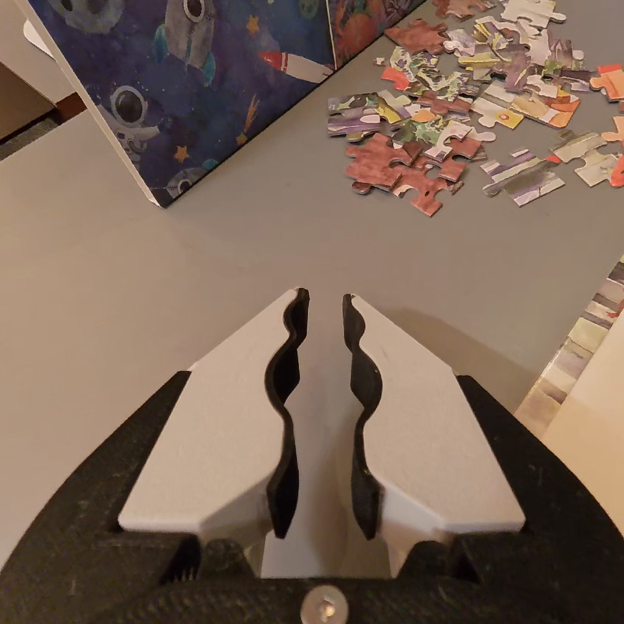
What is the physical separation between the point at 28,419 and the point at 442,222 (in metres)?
0.216

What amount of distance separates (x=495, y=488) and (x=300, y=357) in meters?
0.120

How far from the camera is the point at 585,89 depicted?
0.251 meters

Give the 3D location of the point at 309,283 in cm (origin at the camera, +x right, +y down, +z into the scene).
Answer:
(0.0, -1.3, 20.0)

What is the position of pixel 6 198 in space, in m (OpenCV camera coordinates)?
(-0.173, -0.062, 0.243)

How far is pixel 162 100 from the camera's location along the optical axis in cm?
20.2

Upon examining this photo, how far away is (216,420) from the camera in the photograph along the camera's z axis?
0.270 feet

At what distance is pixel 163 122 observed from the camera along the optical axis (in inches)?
8.15

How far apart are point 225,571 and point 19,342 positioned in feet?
0.620

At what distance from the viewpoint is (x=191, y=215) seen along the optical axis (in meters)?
0.227

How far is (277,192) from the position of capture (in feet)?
0.755

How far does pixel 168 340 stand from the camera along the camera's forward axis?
19.0 cm

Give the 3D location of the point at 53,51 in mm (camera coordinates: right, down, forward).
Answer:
(-98, -99, 168)

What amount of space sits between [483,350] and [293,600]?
150 millimetres

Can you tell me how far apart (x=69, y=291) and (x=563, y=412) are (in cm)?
23.7

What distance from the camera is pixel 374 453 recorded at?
0.242 ft

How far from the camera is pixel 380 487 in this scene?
67 mm
